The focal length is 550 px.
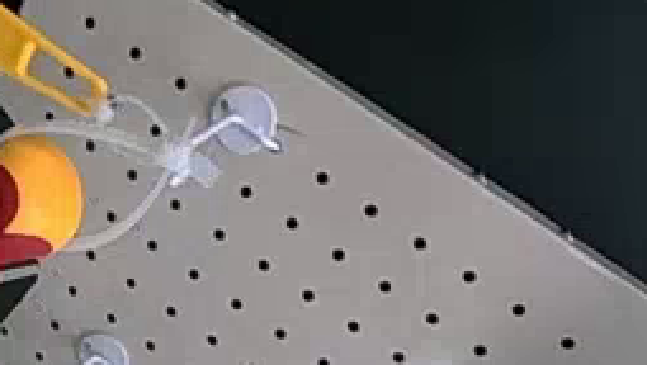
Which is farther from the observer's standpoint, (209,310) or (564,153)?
(209,310)

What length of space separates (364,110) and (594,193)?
0.396ft

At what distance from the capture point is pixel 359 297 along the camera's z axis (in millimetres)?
290

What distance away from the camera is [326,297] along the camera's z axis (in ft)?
0.960

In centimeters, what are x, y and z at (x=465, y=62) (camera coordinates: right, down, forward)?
(6.8, -5.9, 28.2)

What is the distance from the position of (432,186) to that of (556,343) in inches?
3.96

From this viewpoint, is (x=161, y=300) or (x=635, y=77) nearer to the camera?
(x=635, y=77)

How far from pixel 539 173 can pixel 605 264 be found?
0.172ft

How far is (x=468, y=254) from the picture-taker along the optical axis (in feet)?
0.909

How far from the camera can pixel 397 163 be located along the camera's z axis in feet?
0.893

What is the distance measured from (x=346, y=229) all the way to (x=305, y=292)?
43 millimetres

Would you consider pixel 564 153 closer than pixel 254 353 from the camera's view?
Yes

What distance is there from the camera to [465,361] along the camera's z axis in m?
0.289

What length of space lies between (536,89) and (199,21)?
167 mm

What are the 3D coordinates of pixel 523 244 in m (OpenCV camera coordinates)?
(0.094, 0.030, 0.272)

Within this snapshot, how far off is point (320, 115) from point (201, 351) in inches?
6.06

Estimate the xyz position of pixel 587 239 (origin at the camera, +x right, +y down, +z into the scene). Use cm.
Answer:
(13.1, 2.9, 28.9)

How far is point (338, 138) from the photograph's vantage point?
0.274 metres

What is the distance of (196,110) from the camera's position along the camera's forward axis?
281 mm

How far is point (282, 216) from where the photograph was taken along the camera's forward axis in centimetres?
28.6

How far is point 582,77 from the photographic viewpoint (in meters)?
0.275
